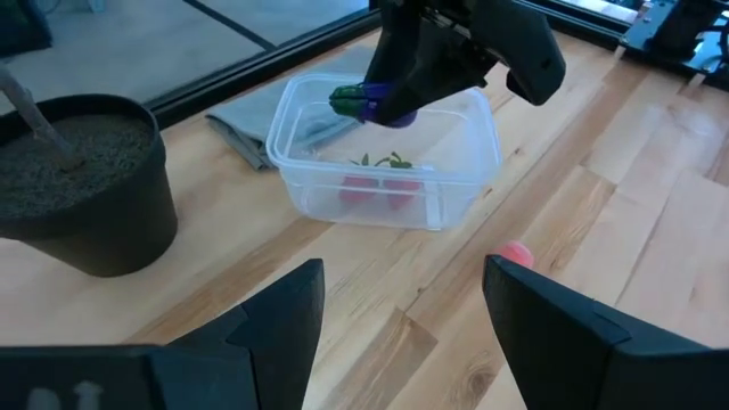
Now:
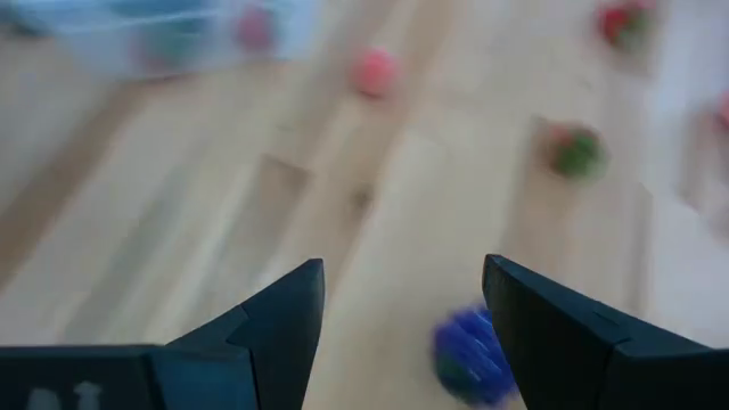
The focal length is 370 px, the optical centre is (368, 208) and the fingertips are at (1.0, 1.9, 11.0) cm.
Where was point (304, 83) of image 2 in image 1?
[445, 257]
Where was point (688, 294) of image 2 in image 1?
out of view
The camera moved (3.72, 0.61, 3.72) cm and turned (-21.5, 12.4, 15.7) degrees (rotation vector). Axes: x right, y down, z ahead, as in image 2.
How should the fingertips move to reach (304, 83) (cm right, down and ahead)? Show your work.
Same point in image 1: (445, 257)
Lens distortion: small
With the camera's turn undone = (445, 257) rotated by (21.5, -12.4, -15.7) degrees = (356, 106)
Parallax in x = 356 - 304 = 52 px
Pixels from centre = 356 - 368 = -12 px
Depth = (focal length * move right - pixels from centre * move ahead) / parallax = (370 * 3.72 - (-12) * 3.72) / 52 = (1376.4 - (-44.64)) / 52 = 1421.04 / 52 = 27.3 cm
Right of the camera = (x - centre x) * depth / focal length = (304 - 368) * 27.3 / 370 = -4.7 cm
Down from the camera = (y - centre y) * depth / focal length = (83 - 208) * 27.3 / 370 = -9.2 cm
Offset = (right, down, depth) - fingertips = (-4.7, -9.2, 27.3) - (1.0, 1.9, 11.0) = (-5.7, -11.1, 16.3) cm
Between the fingers? no
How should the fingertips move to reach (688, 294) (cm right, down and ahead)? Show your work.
Same point in image 1: out of view, so can't triangulate
Depth ~ 24.6 cm
Right of the camera ~ 21.6 cm
Down from the camera ~ 5.8 cm
Offset = (right, down, depth) - fingertips = (21.6, 5.8, 24.6) - (1.0, 1.9, 11.0) = (20.6, 3.9, 13.6) cm
Between the fingers? no
